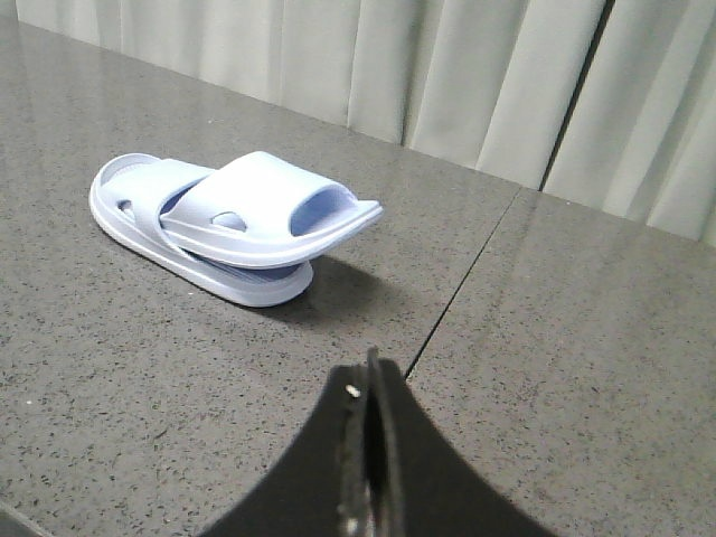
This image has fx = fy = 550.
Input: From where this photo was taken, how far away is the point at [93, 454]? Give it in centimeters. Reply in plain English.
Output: The distance from the camera to the point at [93, 454] is 29.6 centimetres.
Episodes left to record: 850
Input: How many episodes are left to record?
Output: There are 850 episodes left to record.
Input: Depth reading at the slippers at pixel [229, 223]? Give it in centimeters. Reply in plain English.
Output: The range from the camera to the slippers at pixel [229, 223] is 39.1 centimetres.
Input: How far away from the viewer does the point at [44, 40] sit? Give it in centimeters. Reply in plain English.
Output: From the lens, the point at [44, 40] is about 91.1 centimetres away.
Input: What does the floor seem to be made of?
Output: Speckled stone or stone-like tile.
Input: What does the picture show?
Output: A pair of white slippers, one resting on the other, lies on a speckled brownish-grey floor near a pale vertical-panelled backdrop, with a dark gripper at the bottom edge.
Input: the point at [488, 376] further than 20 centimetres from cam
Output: Yes.
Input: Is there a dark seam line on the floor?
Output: Yes, a thin dark line runs across the floor.
